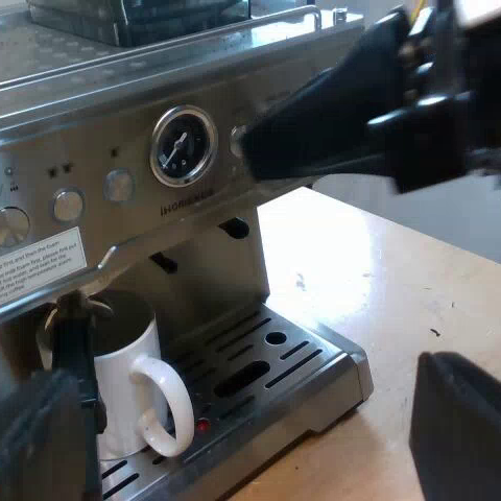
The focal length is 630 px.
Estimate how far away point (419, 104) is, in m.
0.15
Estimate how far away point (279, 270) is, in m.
0.75
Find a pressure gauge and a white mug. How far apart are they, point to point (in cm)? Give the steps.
Pressure gauge: at (183, 151), depth ~ 34.8 cm
White mug: at (137, 383), depth ~ 42.1 cm
Gap in the image plane ~ 14.6 cm
Depth gap = 42.1 - 34.8 = 7.3 cm
Distance = sqrt(gap in the image plane**2 + depth gap**2) = sqrt(14.6**2 + 7.3**2) = 16.3 cm
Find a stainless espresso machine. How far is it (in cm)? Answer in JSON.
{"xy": [74, 164], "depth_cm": 30.3}
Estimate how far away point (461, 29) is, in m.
0.18
